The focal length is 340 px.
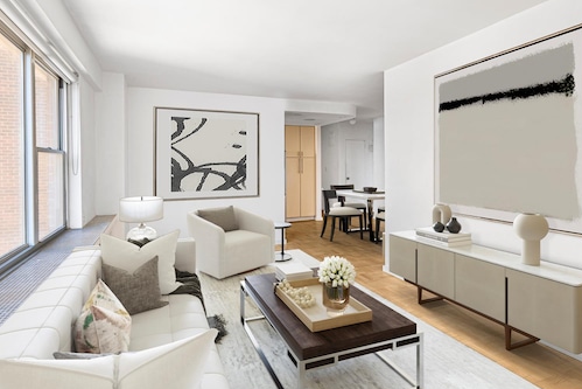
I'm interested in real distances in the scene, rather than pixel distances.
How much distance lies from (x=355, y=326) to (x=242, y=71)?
3.25 meters

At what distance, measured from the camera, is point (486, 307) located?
255cm

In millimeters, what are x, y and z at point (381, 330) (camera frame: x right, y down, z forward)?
(478, 713, 1856)

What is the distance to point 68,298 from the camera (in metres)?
1.45

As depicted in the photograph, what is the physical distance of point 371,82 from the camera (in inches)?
185

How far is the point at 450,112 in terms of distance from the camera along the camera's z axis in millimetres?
3240

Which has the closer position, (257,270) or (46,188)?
(46,188)

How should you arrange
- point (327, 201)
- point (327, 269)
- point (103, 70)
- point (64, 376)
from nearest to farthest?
point (64, 376)
point (327, 269)
point (103, 70)
point (327, 201)

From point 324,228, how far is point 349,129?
320 cm

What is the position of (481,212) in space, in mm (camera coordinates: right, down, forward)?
(1623, 146, 3004)

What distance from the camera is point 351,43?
3.22 m

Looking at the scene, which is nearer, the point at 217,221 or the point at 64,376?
the point at 64,376

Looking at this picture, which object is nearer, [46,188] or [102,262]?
[102,262]

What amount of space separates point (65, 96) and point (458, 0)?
350cm

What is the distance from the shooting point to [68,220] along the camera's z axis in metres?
3.39

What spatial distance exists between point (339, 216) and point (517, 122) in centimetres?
368

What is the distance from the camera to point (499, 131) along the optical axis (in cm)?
279

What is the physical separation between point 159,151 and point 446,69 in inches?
153

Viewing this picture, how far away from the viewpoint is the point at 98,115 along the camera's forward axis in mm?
4211

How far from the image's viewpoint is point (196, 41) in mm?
3139

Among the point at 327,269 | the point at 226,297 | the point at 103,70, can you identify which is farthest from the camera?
the point at 103,70

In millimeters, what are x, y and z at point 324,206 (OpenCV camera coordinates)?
(621, 210, 6449)

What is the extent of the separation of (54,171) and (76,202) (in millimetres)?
397
